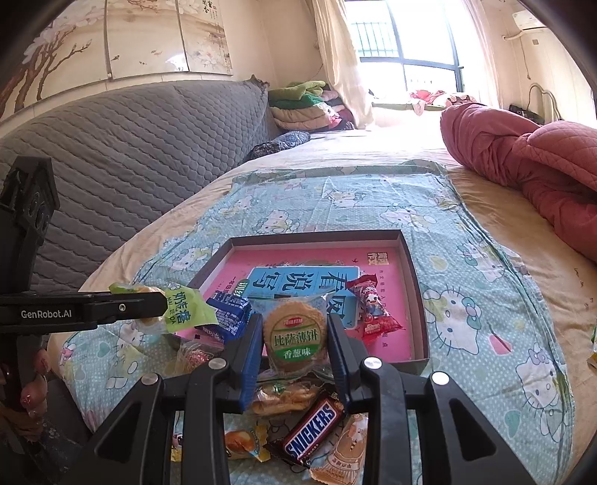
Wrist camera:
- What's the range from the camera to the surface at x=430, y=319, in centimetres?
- 22.8 centimetres
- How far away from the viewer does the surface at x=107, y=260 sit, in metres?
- 0.489 metres
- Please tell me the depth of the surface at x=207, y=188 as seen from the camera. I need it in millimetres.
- 819 millimetres
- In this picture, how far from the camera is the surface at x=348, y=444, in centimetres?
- 12.7 centimetres
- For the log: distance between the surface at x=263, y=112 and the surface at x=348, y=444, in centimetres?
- 183.5 centimetres
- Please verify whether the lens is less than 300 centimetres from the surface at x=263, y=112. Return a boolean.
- true
